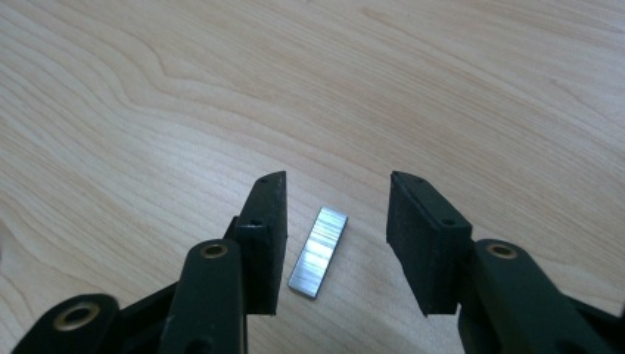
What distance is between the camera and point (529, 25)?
7.44 inches

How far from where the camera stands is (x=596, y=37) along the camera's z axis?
0.182 m

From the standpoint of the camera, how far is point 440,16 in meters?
0.196

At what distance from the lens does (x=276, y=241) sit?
78mm

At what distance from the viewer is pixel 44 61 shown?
196 mm

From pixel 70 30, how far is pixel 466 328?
0.269 metres

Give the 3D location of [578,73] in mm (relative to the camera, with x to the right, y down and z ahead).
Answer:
(144, -56, 172)

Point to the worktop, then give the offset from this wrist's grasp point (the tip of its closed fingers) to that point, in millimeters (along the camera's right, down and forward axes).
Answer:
(442, 89), offset (62, -54, 59)

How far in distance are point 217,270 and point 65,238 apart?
4.99 inches

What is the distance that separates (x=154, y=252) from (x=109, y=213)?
0.032m

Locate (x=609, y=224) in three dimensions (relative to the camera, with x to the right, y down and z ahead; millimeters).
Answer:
(127, 21, 136)

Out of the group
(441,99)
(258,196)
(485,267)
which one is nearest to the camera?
(485,267)

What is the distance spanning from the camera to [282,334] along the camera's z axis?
0.124 metres

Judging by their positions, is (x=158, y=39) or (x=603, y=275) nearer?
(x=603, y=275)

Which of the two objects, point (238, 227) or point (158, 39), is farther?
point (158, 39)

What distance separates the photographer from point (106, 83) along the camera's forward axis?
0.185 m

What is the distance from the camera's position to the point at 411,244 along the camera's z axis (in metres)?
0.082

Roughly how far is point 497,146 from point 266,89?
0.122 meters
